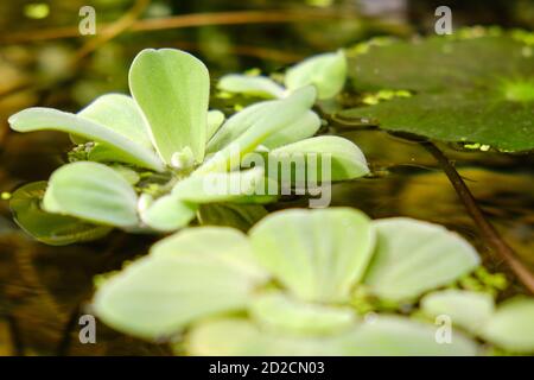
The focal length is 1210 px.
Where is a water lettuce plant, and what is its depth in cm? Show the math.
Pixel: (170, 152)
Opposite edges: (13, 195), (319, 120)
Apparent size = √((319 − 13)² + (195 − 120)²) = 315 px
True size ≈ 10.1 cm
Distance = focal length × true size ÷ apparent size = 1210 × 10.1 ÷ 315 = 38.8 cm
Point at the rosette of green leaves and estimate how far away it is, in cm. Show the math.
Pixel: (292, 286)
Opposite edges: (93, 301), (477, 265)
Apparent size = √((477 − 93)² + (301 − 265)²) = 386 px
True size ≈ 9.9 cm
Distance = focal length × true size ÷ apparent size = 1210 × 9.9 ÷ 386 = 31.0 cm
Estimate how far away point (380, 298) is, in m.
0.323
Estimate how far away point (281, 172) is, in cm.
38.7
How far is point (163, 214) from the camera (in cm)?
35.6
